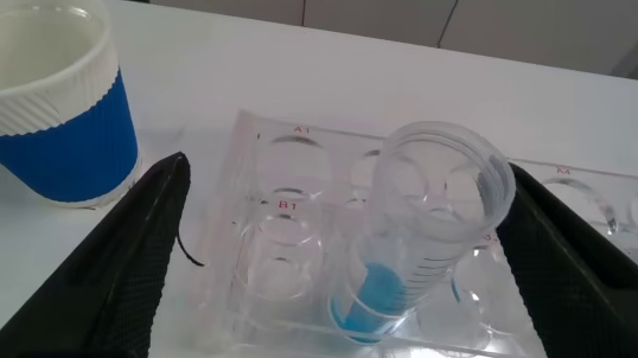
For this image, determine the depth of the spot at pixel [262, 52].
It's 28.6 centimetres away.
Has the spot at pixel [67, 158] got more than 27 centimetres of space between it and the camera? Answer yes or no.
no
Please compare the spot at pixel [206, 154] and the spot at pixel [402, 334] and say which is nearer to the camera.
The spot at pixel [402, 334] sits closer.
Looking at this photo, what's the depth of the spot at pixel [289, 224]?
Around 13.8 centimetres.
